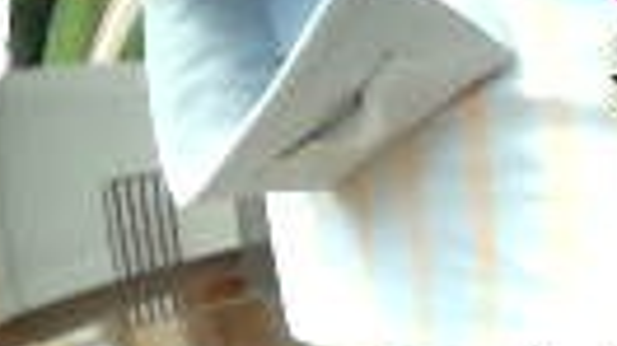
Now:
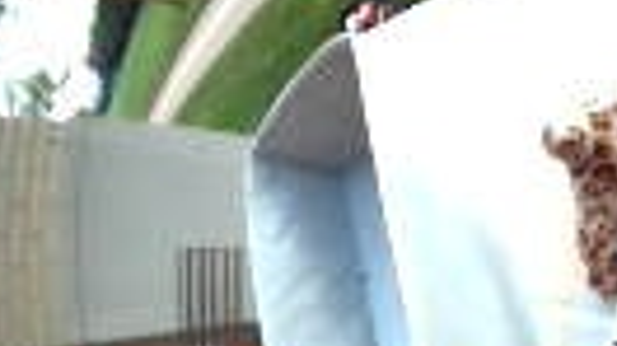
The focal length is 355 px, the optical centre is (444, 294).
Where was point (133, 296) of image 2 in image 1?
[64, 249]
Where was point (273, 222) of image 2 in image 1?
[175, 7]
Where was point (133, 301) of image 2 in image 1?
[65, 255]
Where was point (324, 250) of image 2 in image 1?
[238, 31]
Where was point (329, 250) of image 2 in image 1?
[243, 31]
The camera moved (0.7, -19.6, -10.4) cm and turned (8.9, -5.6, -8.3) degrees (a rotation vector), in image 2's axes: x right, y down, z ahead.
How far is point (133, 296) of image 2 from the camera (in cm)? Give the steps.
Match in image 1: (64, 249)
Lens distortion: too large to triangulate
Estimated depth ≈ 100.5 cm
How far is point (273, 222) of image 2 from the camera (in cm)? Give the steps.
Match in image 1: (175, 7)
Lens distortion: too large to triangulate
Estimated depth ≈ 40.4 cm
